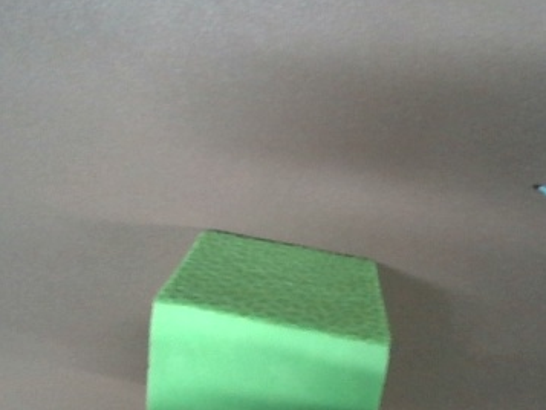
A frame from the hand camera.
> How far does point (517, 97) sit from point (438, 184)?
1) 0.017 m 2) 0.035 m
2) 0.035 m
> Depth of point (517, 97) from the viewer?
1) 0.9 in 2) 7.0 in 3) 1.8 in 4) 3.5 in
2) 7.0 in
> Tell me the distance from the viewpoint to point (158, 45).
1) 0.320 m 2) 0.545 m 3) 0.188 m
3) 0.188 m
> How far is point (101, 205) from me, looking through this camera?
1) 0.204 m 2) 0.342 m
1) 0.204 m
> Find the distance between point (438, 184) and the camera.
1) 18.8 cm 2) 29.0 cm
1) 18.8 cm
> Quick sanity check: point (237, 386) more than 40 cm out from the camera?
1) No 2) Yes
1) No
